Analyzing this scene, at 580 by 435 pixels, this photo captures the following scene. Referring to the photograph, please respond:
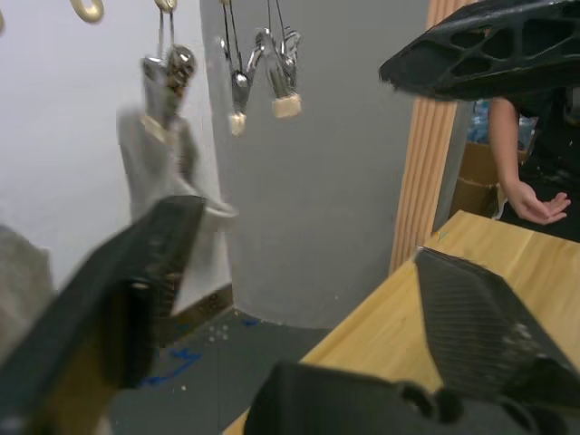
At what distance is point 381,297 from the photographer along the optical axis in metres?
0.366

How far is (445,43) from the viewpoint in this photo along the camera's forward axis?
96 mm

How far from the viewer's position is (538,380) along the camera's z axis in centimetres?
6.4

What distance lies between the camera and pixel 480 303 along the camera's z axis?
0.077 metres

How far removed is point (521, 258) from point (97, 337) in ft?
1.533

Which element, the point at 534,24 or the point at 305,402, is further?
the point at 534,24

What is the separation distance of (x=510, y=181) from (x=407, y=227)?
1.792 feet

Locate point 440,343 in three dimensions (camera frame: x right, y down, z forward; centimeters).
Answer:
(3.8, 3.1, 8.8)

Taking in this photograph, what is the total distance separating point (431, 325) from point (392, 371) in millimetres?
220

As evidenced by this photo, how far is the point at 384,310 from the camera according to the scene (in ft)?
1.141

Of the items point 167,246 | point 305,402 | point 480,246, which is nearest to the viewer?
point 305,402

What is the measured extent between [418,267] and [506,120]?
3.152 feet

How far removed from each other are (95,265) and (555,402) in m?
0.085

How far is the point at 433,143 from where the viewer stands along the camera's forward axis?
432 mm

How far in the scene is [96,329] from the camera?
62mm

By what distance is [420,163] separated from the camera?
17.63 inches

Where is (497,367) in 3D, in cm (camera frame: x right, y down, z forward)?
(4.2, 3.0, 7.0)

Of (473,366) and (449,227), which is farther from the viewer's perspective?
(449,227)

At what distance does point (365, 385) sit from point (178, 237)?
1.84 inches

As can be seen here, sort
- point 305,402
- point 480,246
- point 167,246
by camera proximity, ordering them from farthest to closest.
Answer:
point 480,246 → point 167,246 → point 305,402

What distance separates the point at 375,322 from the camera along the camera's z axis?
13.30 inches

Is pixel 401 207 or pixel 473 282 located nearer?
pixel 473 282

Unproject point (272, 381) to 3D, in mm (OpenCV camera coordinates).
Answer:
(-2, 24, 53)
